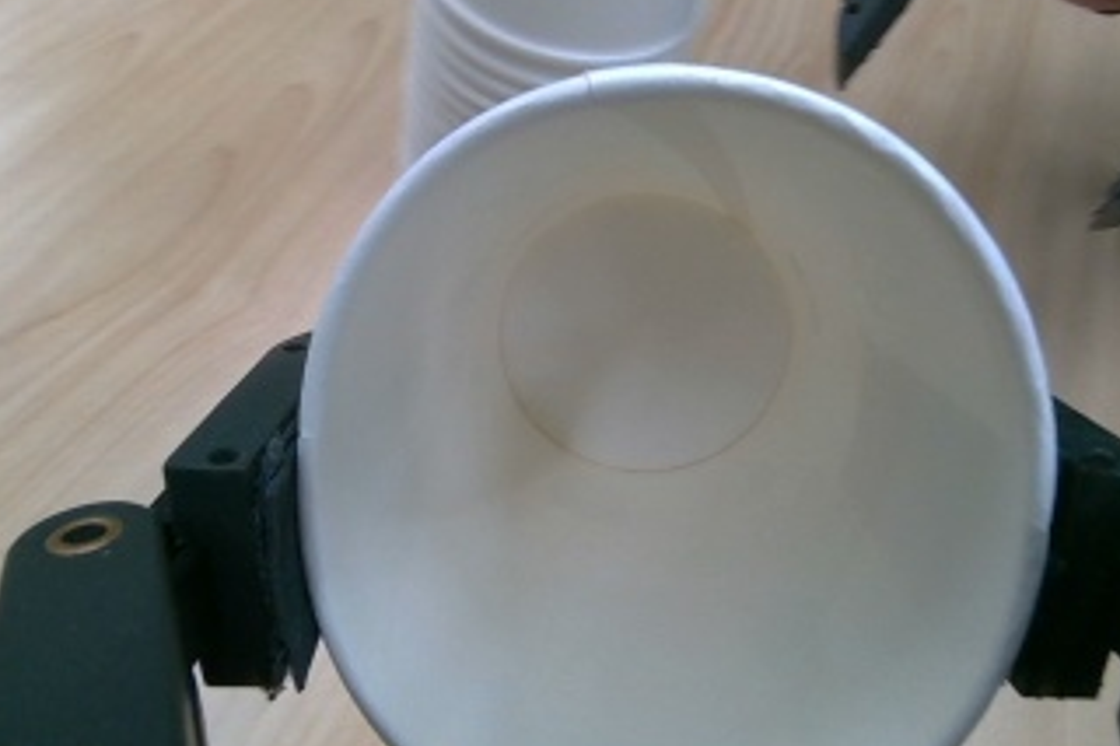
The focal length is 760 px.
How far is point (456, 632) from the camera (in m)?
0.088
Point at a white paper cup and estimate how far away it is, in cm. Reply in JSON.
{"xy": [677, 453], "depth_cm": 13.3}
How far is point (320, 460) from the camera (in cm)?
7.7
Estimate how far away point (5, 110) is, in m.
0.259
